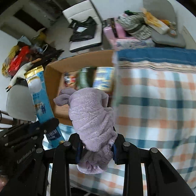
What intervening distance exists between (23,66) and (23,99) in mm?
869

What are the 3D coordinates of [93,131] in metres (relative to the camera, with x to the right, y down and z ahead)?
(-0.004, 0.032, 0.084)

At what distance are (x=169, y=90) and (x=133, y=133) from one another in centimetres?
21.1

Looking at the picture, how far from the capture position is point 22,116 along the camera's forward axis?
803 millimetres

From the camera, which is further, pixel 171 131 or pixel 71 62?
pixel 71 62

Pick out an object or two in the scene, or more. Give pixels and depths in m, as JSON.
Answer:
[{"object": "rolled lilac towel", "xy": [91, 114], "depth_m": 0.088}]

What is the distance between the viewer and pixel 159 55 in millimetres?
313

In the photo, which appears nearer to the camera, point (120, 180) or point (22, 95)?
point (120, 180)

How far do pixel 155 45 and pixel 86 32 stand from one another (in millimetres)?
813

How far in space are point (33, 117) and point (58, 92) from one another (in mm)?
791

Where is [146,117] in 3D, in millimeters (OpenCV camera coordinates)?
(171, 67, 290)

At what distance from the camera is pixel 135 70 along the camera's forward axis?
0.343 metres

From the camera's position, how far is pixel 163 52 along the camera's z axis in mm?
306

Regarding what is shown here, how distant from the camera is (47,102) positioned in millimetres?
152

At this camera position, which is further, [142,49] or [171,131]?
[142,49]

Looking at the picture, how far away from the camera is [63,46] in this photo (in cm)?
189.7

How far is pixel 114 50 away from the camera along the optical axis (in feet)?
0.926

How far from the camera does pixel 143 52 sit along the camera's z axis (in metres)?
0.350
